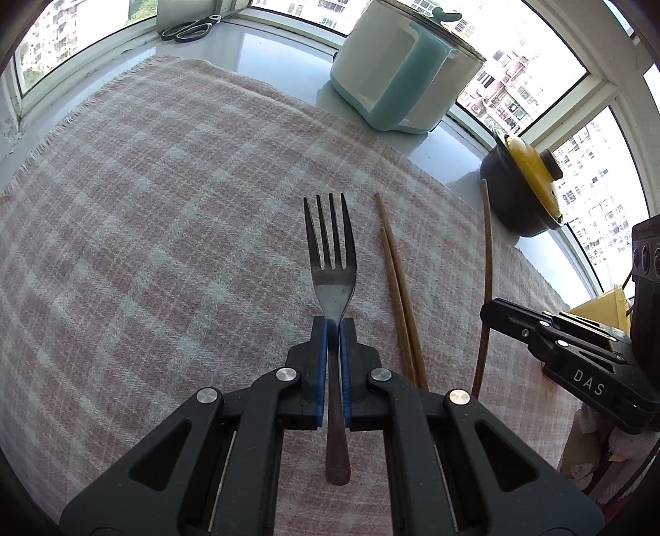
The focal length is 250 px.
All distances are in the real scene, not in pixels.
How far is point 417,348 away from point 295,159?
0.183 meters

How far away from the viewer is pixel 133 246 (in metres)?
0.132

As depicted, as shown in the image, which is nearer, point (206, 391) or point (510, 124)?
point (206, 391)

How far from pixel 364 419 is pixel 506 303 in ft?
0.454

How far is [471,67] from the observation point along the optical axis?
188mm

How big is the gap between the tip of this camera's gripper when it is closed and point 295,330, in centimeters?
3.3

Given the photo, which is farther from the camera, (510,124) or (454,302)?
(510,124)

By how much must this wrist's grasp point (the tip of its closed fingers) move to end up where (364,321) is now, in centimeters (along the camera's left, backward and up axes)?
(-2.3, -4.3, -0.8)

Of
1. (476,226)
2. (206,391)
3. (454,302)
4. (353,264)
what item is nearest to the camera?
(206,391)

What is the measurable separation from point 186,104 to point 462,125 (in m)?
0.448

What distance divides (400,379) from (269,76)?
1.112ft

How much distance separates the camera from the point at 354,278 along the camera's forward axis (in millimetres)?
138

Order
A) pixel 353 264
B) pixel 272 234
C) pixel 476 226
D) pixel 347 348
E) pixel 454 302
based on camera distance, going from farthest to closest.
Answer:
pixel 476 226 > pixel 454 302 > pixel 272 234 > pixel 353 264 > pixel 347 348

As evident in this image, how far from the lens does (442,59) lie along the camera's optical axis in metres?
0.160

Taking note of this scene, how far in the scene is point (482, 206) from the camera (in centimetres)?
30.2

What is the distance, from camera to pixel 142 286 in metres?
0.126

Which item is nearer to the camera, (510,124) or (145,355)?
(145,355)

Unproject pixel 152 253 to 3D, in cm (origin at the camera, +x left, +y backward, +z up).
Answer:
(11.6, -13.6, 0.4)

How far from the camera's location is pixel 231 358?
0.133 meters

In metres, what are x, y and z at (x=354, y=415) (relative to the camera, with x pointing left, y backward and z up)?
(-0.007, -0.066, -0.046)

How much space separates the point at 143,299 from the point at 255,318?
0.074 metres

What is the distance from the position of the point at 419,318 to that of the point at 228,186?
18.0 cm

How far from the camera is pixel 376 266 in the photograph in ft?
0.637

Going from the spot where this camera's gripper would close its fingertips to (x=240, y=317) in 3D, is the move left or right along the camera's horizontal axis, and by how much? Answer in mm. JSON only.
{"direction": "left", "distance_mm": 55}

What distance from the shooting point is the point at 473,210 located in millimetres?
282

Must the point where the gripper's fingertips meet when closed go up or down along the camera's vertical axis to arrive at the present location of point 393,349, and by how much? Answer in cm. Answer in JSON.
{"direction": "down", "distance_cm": 2.9}

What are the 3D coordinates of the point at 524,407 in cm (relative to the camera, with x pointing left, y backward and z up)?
(-23.4, -20.1, -17.8)
